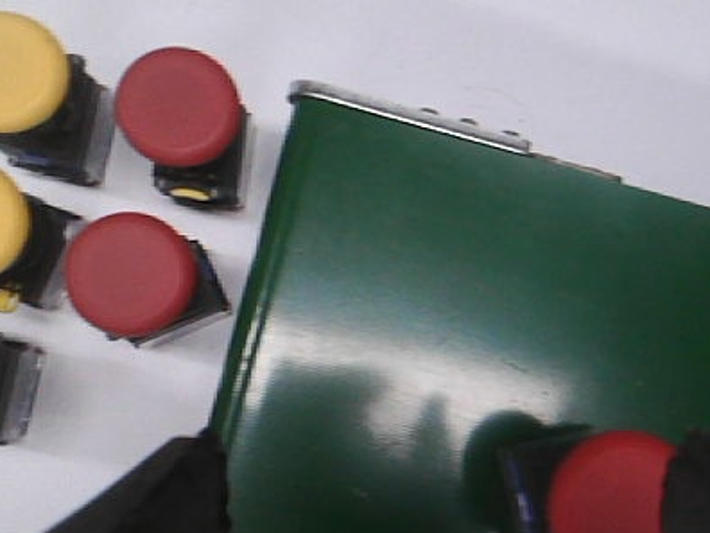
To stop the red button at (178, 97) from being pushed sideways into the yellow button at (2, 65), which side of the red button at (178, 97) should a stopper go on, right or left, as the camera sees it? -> left
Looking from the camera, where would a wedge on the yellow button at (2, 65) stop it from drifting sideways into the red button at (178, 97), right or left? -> right
